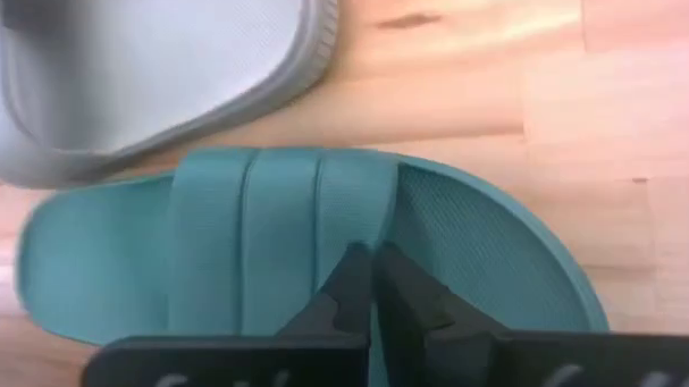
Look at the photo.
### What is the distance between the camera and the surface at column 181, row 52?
Maybe 161 mm.

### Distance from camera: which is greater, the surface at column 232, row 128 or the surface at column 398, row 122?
The surface at column 232, row 128, I'd say.

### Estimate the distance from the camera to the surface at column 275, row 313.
About 118 mm.

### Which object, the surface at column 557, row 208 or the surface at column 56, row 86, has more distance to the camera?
It would be the surface at column 56, row 86.

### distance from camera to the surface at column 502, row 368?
Depth: 41 mm.

